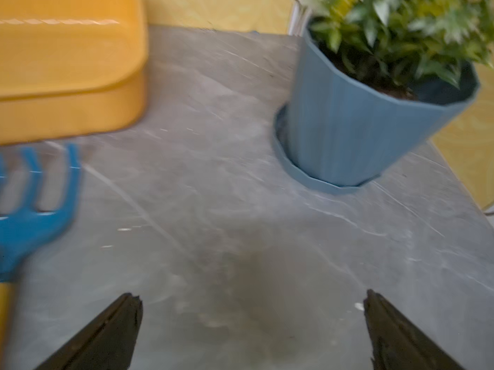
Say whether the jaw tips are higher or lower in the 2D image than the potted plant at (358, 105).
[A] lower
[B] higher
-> [A]
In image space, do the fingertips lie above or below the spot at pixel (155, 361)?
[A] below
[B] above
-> [B]
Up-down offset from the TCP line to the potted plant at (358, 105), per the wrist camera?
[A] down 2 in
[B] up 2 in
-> [B]
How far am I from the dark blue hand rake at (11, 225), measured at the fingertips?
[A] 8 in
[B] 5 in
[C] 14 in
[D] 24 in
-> [A]
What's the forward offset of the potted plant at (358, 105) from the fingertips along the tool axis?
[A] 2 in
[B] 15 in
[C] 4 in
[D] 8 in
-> [C]
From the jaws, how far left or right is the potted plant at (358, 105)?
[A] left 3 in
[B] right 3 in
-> [B]
